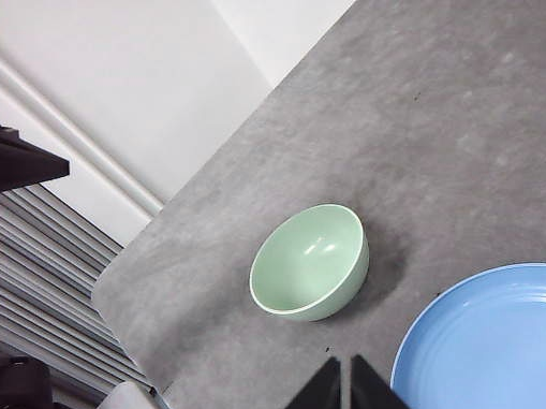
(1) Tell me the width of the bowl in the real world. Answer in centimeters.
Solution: About 13.2 centimeters.
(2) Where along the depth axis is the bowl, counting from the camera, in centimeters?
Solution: Roughly 55.9 centimeters.
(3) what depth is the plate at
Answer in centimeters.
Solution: 35.6 centimeters.
